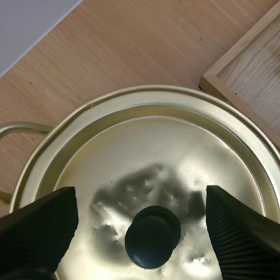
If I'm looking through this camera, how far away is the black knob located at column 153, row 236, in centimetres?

10.4 centimetres

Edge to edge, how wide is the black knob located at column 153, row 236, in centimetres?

2.3 centimetres

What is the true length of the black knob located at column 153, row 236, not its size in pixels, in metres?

0.032 metres

